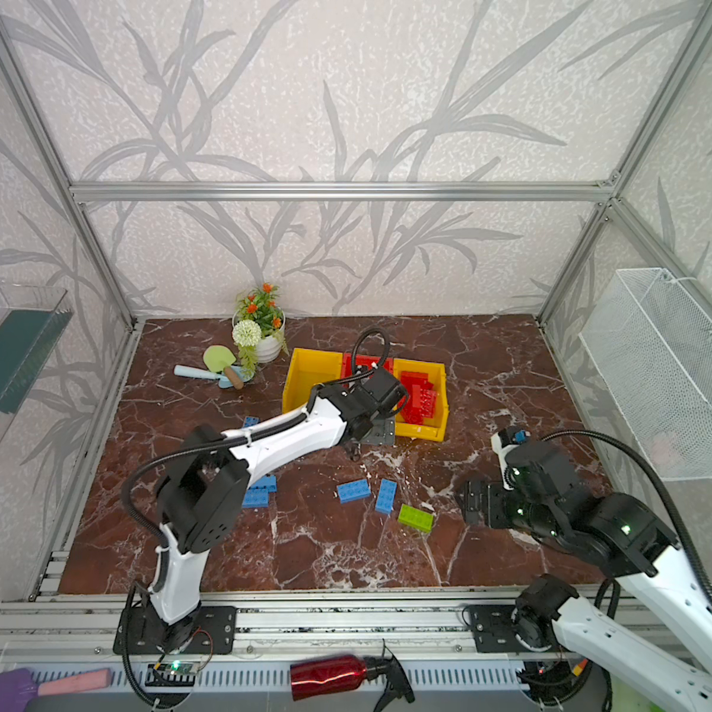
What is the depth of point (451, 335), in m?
1.197
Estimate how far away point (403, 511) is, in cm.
87.0
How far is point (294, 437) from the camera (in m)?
0.558
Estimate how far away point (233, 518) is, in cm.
51.3
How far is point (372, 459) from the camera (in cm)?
96.0
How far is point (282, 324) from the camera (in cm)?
106.6
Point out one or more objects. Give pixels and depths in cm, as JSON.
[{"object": "green toy shovel", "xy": [216, 359], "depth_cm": 113.6}, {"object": "blue brick upright", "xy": [384, 504], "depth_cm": 88.1}, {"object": "potted plant orange flowers", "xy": [258, 327], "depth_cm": 101.1}, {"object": "green brick", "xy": [410, 515], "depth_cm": 86.6}]
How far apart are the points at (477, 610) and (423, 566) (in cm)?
11.1
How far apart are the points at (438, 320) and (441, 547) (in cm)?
62.2
